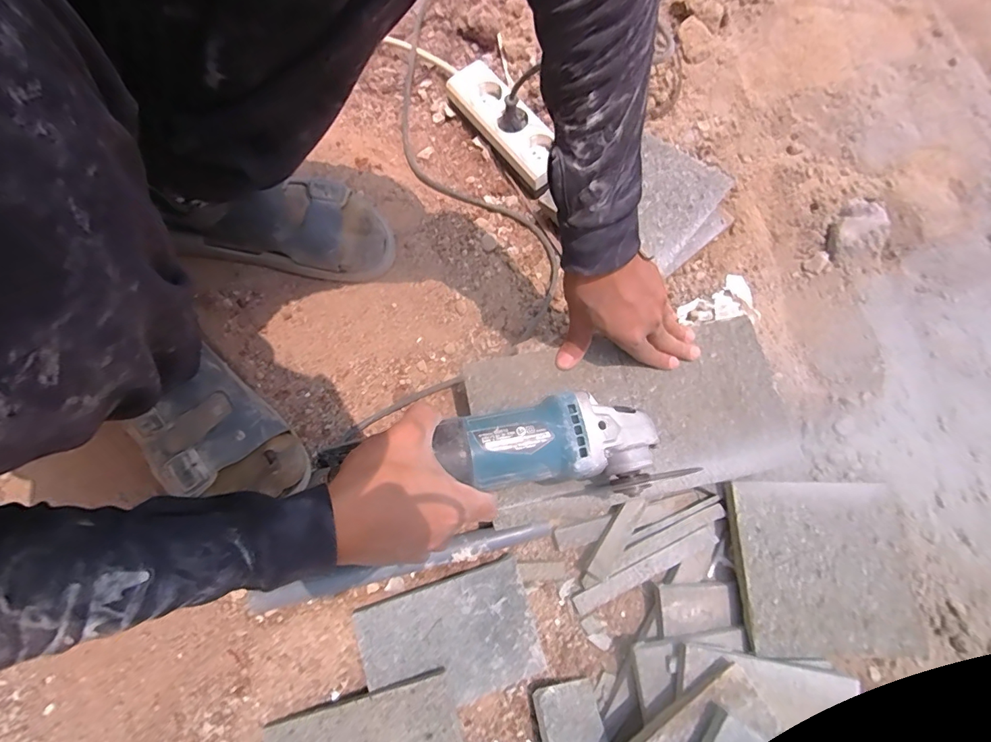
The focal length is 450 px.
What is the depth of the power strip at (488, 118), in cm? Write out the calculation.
Opposite edges: (450, 77), (547, 188)
Physical span ≈ 18.5 cm
Span in the image = √((547 - 450)² + (188 - 77)²) = 147 px
Depth = focal length · physical span / span in the image = 450 · 18.5 / 147 = 56.6 cm
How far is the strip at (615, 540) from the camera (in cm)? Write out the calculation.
Opposite edges: (636, 498), (595, 581)
Physical span ≈ 8.8 cm
Span in the image = √((636 - 595)² + (581 - 498)²) = 93 px
Depth = focal length · physical span / span in the image = 450 · 8.8 / 93 = 42.6 cm
